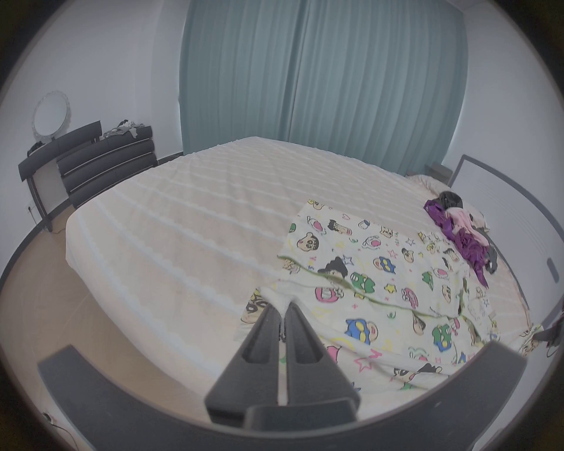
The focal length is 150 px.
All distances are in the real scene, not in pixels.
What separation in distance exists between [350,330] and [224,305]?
16.9cm

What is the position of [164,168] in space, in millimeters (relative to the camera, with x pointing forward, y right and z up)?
(522, -494, 241)

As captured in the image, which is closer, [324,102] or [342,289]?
[342,289]

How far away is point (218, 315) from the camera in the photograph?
16.8 cm

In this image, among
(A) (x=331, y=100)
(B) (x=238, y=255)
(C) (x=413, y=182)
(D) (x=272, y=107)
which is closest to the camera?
(B) (x=238, y=255)

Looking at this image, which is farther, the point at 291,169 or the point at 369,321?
the point at 291,169

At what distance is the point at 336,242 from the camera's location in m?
0.309

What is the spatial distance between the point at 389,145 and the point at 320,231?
5.096 ft

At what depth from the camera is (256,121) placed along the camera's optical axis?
56.95 inches

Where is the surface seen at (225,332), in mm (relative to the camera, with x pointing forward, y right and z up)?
(154, -67, -129)

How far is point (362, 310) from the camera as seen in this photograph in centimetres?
18.7

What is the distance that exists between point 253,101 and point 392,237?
69.19 inches

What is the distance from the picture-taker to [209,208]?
34.4cm

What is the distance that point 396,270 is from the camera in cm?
26.4

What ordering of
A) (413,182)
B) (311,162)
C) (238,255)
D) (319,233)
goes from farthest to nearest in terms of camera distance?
(413,182), (311,162), (319,233), (238,255)

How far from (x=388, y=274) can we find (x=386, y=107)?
1623 millimetres

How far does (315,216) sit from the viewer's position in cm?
37.2

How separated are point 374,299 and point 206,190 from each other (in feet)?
1.548

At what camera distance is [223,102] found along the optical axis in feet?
4.512

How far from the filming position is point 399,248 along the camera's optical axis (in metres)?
0.317

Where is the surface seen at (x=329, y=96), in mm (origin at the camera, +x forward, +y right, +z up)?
(1127, 452, 1210)

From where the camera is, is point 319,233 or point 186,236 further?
point 319,233

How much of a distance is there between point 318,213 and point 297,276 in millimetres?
200
